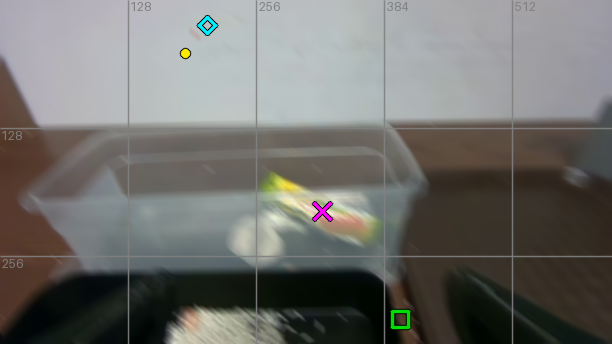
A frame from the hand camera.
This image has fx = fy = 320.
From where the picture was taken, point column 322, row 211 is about 250mm away.
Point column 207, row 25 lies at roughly 539mm from the camera.
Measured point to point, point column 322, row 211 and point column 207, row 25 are 441mm apart.
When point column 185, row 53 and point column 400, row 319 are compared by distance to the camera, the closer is point column 400, row 319.
